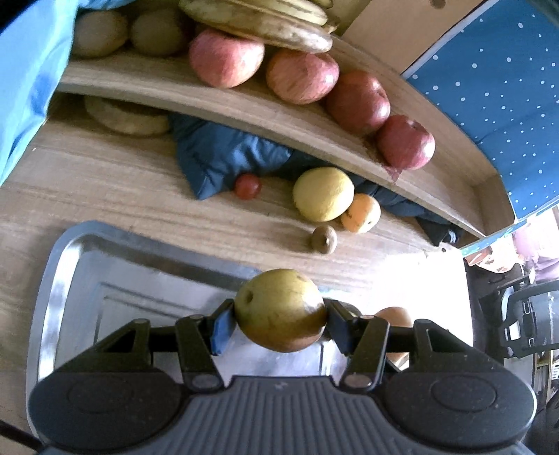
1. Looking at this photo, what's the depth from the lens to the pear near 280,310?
11.8 cm
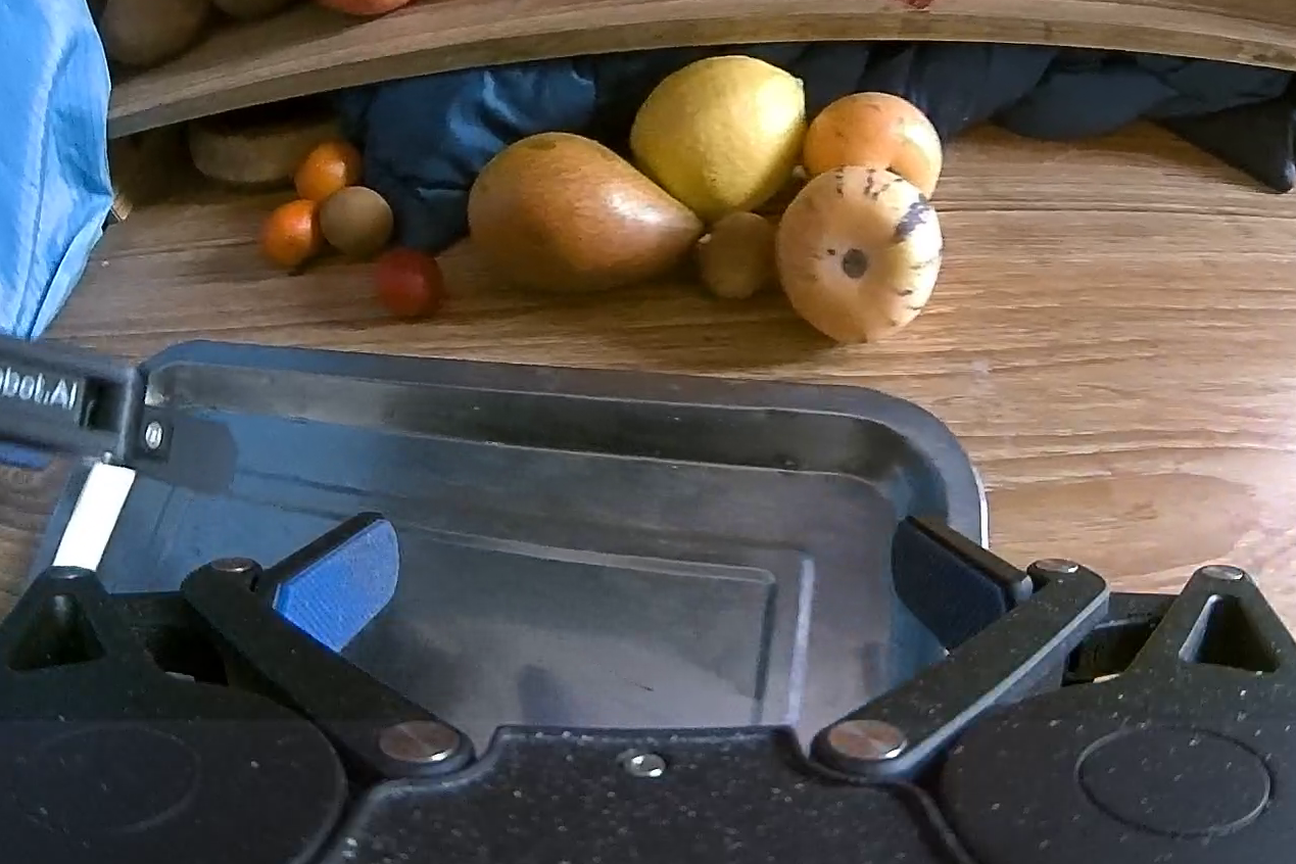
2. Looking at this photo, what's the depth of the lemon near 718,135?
23.6 cm
